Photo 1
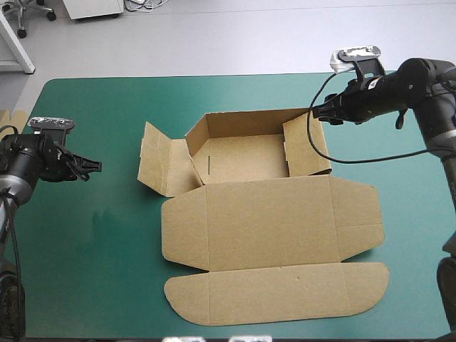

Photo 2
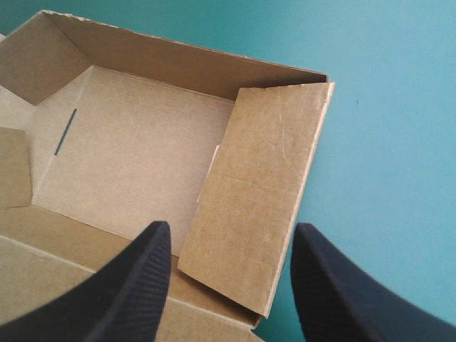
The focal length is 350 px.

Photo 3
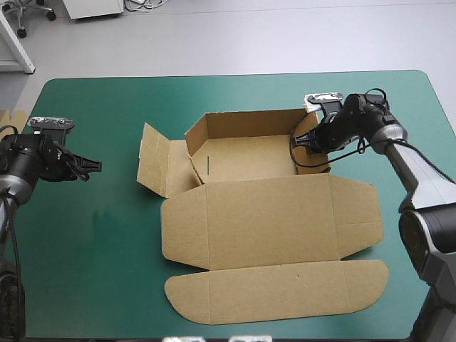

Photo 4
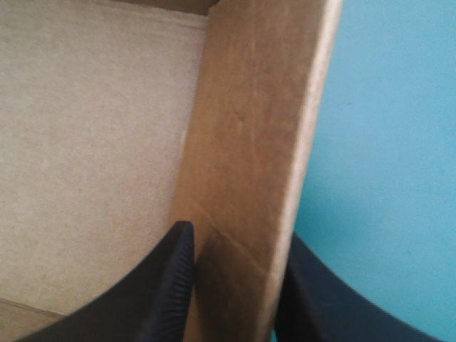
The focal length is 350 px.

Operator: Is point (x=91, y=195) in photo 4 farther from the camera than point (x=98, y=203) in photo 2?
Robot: No.
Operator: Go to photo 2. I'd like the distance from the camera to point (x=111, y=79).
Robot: 42.4 centimeters.
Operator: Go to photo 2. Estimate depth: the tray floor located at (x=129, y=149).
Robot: 39.8 centimeters.
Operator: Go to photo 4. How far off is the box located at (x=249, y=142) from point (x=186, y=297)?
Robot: 5.1 centimeters.
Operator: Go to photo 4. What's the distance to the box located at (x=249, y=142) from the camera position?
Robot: 10.7 centimeters.
